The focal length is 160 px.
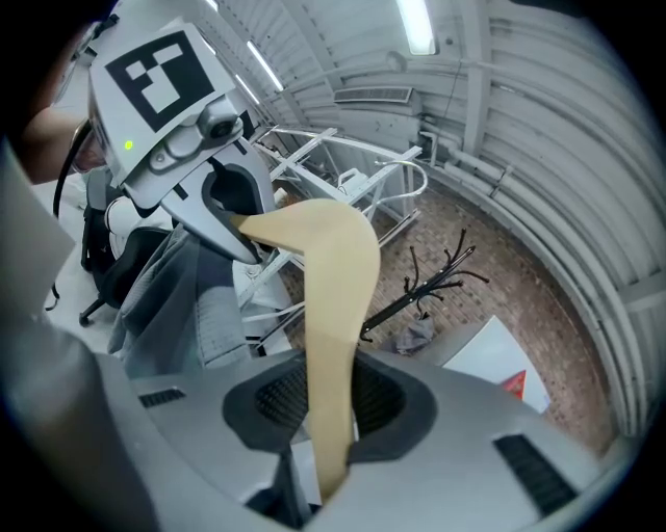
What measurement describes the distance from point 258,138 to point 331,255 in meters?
3.527

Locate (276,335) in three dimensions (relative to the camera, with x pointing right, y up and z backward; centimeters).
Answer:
(-55.5, -65.1, -138.8)

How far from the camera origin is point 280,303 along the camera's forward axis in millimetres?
1218

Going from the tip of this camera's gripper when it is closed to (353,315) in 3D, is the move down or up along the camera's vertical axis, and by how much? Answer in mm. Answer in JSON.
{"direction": "up", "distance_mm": 23}

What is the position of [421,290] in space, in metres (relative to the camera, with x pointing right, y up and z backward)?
(0.386, -0.103, -0.639)

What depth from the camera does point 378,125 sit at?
1397 mm

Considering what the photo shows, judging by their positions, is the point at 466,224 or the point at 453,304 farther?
the point at 466,224

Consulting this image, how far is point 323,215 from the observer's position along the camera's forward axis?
0.378 ft

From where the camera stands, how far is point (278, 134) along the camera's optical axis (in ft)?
6.929

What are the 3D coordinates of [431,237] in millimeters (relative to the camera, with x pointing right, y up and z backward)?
(812, 250, -1188)

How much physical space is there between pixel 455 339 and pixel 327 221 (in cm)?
78.9

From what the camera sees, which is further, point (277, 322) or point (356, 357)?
point (277, 322)

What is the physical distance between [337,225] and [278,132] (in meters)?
3.066

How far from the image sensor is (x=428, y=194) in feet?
4.334

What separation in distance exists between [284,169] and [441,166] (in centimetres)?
146.0

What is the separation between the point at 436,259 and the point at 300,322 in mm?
1289

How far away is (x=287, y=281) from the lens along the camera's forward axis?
1.607 meters

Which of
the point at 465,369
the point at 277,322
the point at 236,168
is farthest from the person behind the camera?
the point at 277,322

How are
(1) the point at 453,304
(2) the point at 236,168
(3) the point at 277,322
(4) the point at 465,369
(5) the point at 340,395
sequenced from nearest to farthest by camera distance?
1. (5) the point at 340,395
2. (2) the point at 236,168
3. (4) the point at 465,369
4. (1) the point at 453,304
5. (3) the point at 277,322

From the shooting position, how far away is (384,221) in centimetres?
140.6

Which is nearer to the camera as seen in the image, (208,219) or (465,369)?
(208,219)

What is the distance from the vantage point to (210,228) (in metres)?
0.099

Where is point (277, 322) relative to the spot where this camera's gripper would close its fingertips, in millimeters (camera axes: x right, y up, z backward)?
(-544, -484, -1319)

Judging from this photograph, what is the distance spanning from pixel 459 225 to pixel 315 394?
1.557 meters

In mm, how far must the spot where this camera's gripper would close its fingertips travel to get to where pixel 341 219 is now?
88

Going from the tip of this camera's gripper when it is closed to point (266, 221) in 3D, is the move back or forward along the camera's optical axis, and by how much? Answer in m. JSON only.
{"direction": "forward", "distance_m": 0.022}

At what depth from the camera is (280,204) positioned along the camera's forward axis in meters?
1.167
